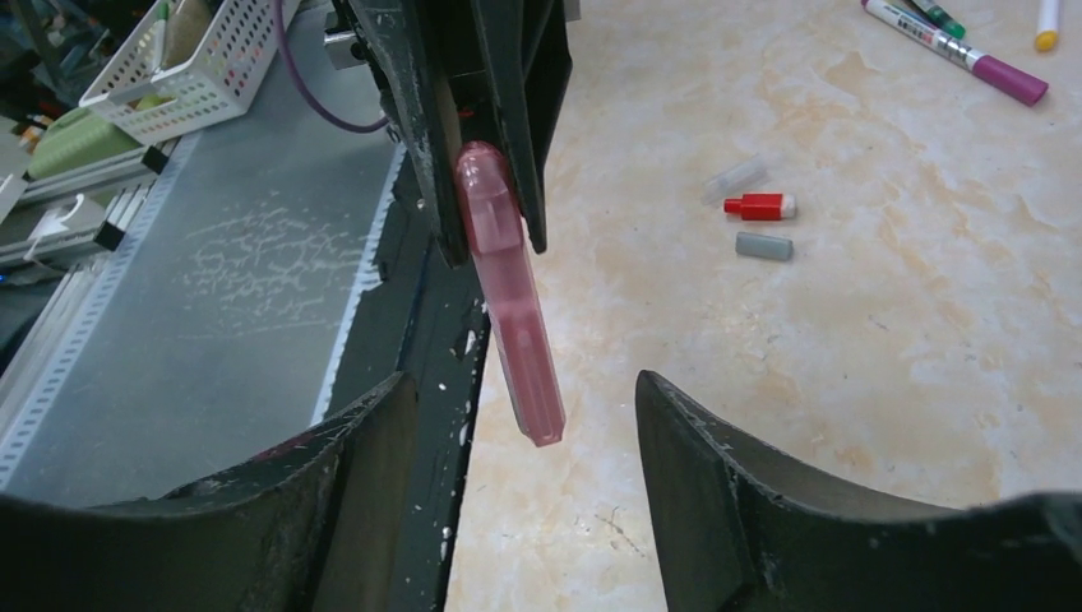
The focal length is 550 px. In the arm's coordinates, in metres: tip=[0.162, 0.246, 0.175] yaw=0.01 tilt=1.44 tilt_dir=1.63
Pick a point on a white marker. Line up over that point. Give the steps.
White marker: pixel (1053, 24)
Spot straight below the gripper: (526, 385)
Gap right in the image ≈ 0.268 m
Gap up in the image ≈ 0.249 m
Image right, in the arm's axes = (cos(yaw), sin(yaw)) = (cos(0.01), sin(0.01)) = (1.000, 0.010)
Image up, in the arm's axes = (-sin(yaw), cos(yaw)) = (-0.010, 1.000)
Move = gap right × image right + gap up × image up = 0.268 × (1.000, 0.010) + 0.249 × (-0.010, 1.000) = (0.266, 0.252) m
Goal = tip + move = (0.162, 0.246) + (0.266, 0.252) = (0.428, 0.498) m
Distance to move = √(0.266² + 0.252²) = 0.366 m
Lined up before the move (within 0.02 m)? 0.366 ≥ 0.02, so no
